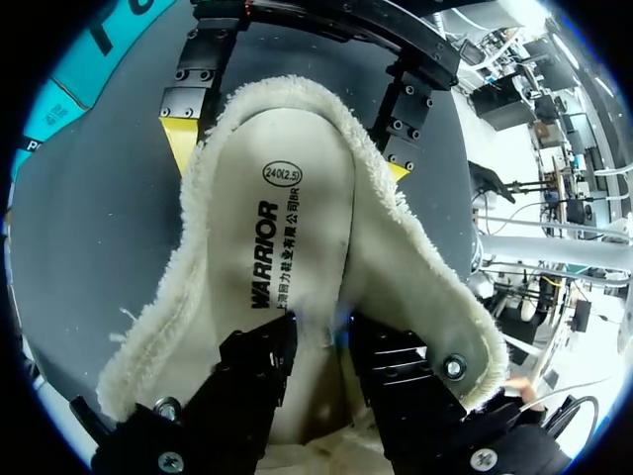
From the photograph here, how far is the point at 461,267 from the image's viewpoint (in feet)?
0.522

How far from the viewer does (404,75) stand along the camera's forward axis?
0.067 meters

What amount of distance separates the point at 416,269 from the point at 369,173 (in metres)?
0.044

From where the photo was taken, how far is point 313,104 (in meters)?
0.084

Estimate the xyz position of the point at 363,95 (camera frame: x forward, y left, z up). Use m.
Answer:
(0.125, -0.031, 0.109)

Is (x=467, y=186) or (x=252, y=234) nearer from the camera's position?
(x=252, y=234)

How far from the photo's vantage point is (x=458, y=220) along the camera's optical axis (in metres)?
0.155

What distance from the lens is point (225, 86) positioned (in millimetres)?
98

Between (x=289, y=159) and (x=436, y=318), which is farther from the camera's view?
(x=289, y=159)

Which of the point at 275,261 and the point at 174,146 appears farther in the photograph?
the point at 275,261

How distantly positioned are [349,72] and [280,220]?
0.130 m

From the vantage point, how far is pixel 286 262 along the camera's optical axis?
9.9 centimetres

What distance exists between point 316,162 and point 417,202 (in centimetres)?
8.7

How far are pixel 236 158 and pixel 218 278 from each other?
0.056 m

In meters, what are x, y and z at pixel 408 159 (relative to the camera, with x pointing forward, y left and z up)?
(0.092, -0.043, 0.041)

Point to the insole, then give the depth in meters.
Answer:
(297, 227), 0.097 meters

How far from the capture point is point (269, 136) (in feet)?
0.281

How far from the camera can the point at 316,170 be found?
0.307 feet
